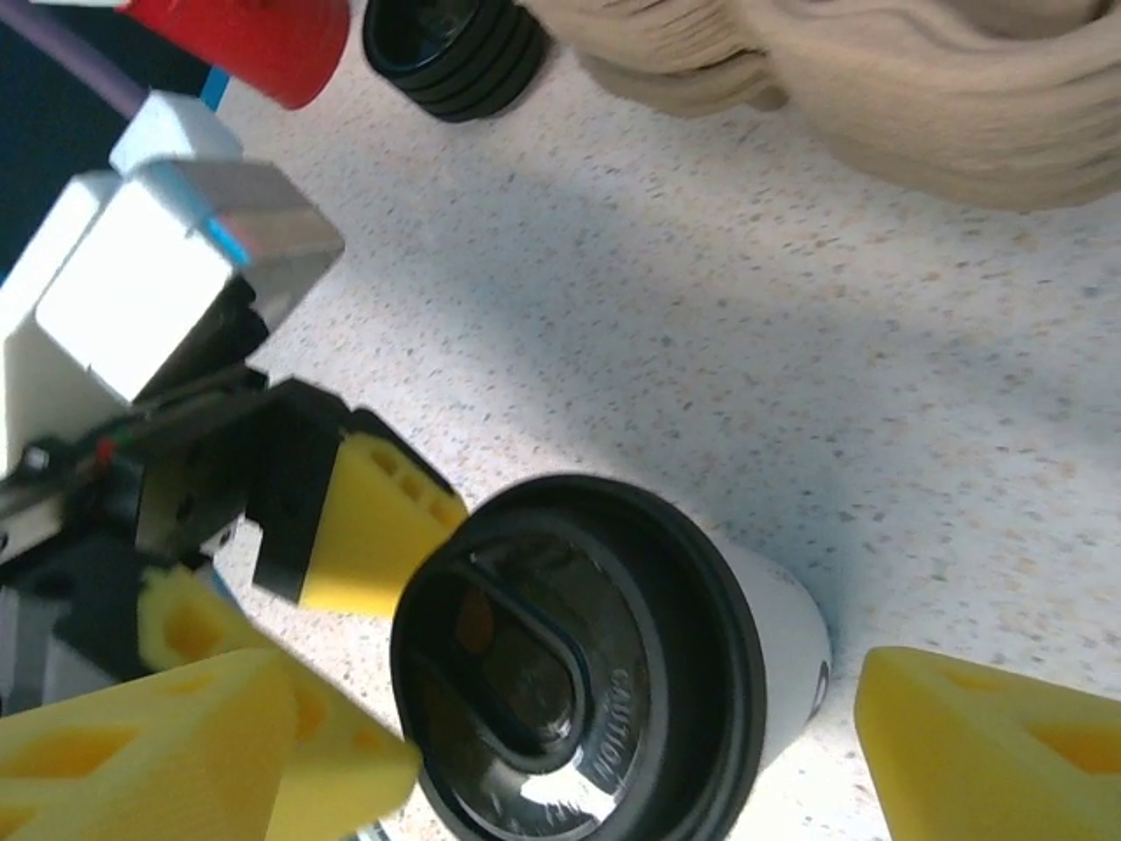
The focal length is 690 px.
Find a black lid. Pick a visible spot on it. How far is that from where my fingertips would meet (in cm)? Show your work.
Where the fingertips would meet: at (573, 682), depth ≈ 9.3 cm
Black lid: at (573, 649), depth ≈ 13.4 cm
Forward = object depth - fingertip depth = 13.4 - 9.3 = 4.1 cm
Right of the fingertips ≈ 0.1 cm
Down from the fingertips ≈ 0.9 cm
Straight-line distance = √(forward² + right² + down²) = √(4.1² + 0.1² + 0.9²) = 4.2 cm
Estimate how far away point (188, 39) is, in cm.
43.5
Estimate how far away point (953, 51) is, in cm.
13.2
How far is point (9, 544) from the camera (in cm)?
12.5
